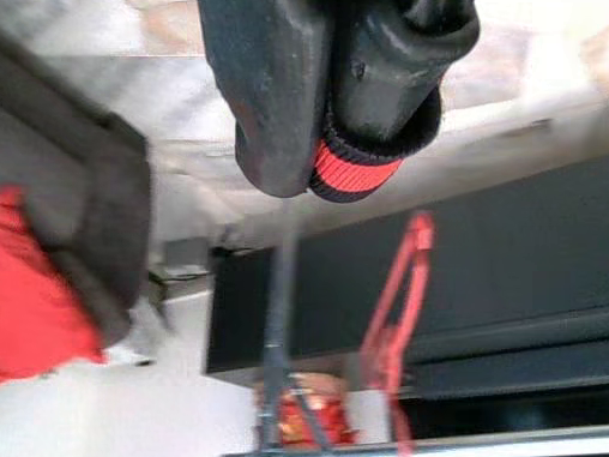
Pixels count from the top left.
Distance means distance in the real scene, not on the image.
I'd like to know the distance between the spot at pixel (170,116) and the spot at pixel (568,40). About 92.2 centimeters
Please determine how far apart the spot at pixel (84,224) and the spot at pixel (367,157) are. About 102.1 centimeters
What's the as-the-crow-flies distance from the spot at pixel (576,47) to the spot at pixel (91,65)? About 105.4 centimeters
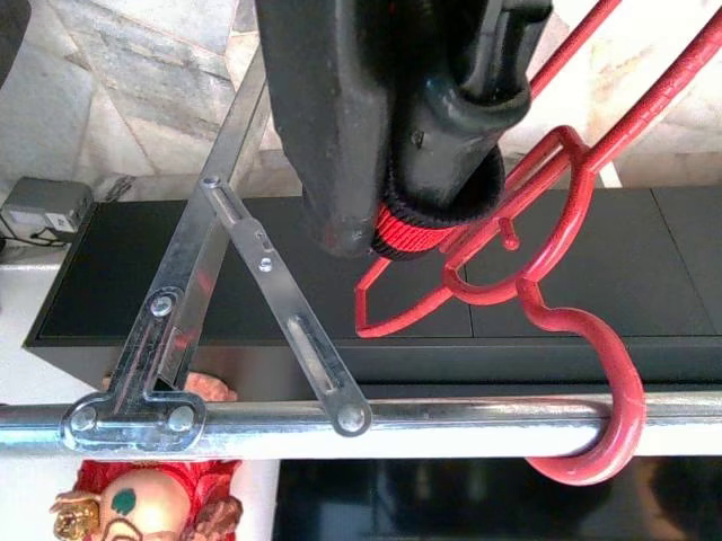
I'd like to know the distance between the spot at pixel (510,448) and the spot at pixel (209,436). About 10.7 centimeters
Please determine how far apart the spot at pixel (139,30) and the spot at pixel (295,502) are. About 93.0 centimeters
What's the as-the-crow-flies distance from the spot at pixel (539,426) to the spot at pixel (565,451)? About 1.2 centimeters
